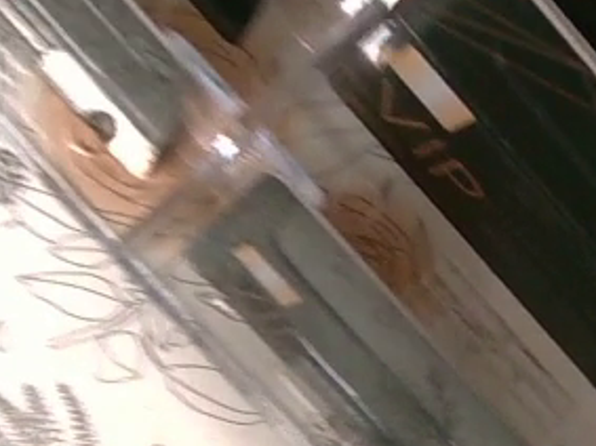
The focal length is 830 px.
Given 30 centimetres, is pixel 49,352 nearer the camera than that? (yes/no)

yes

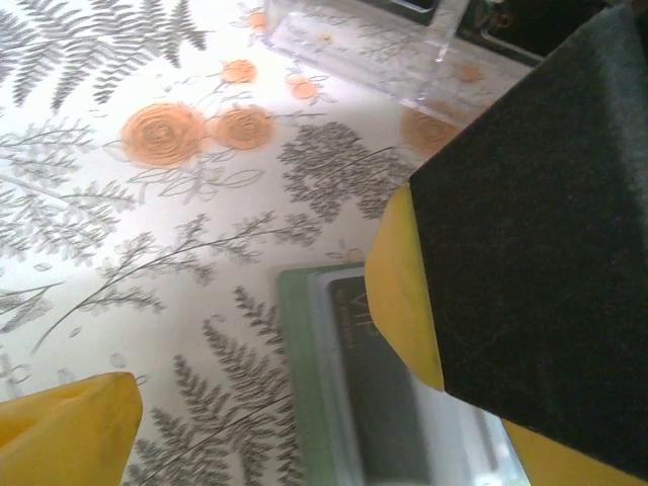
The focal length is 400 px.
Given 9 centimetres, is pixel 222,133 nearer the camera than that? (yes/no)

no

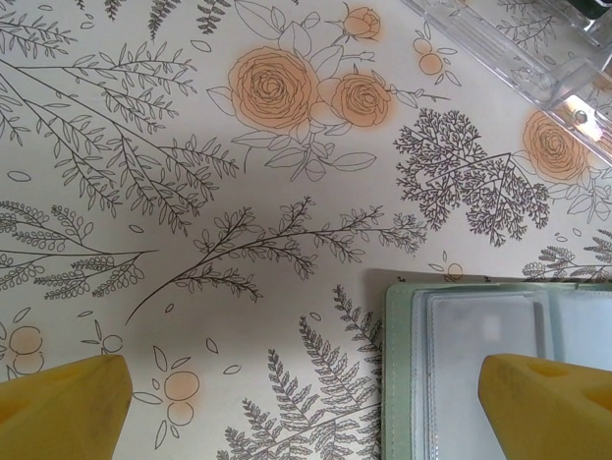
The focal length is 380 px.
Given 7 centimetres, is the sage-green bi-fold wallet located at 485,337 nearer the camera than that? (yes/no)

no

